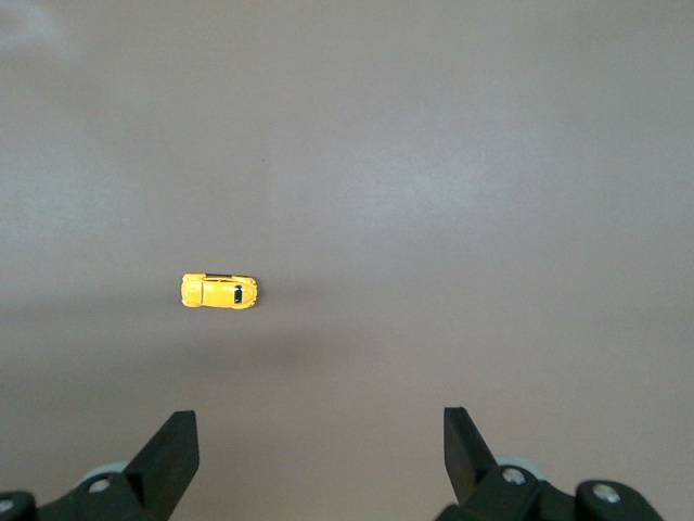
**distance camera the spot at pixel column 172, row 318
[inches] A rough figure will do. Answer in JSON.**
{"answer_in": 24}

**what is distance of the spot at pixel column 476, row 413 to the camera
[inches] A rough figure will do. Answer in JSON.**
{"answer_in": 24}

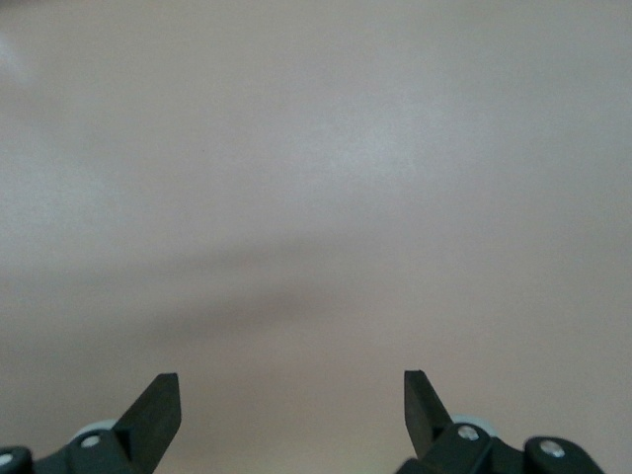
**distance camera the spot at pixel column 328, row 236
[inches] A rough figure will do. Answer in JSON.**
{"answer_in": 25}

**what is distance of the spot at pixel column 545, row 107 to the camera
[inches] A rough figure will do. Answer in JSON.**
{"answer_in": 24}

